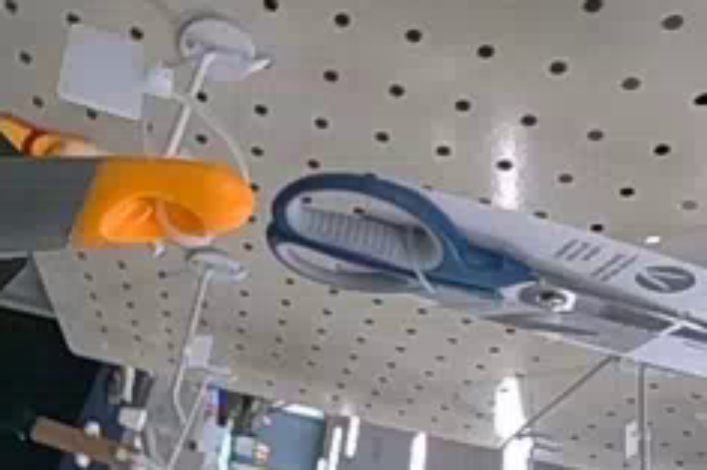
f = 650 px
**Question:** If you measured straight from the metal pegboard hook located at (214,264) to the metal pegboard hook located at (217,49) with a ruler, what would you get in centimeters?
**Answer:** 17.5

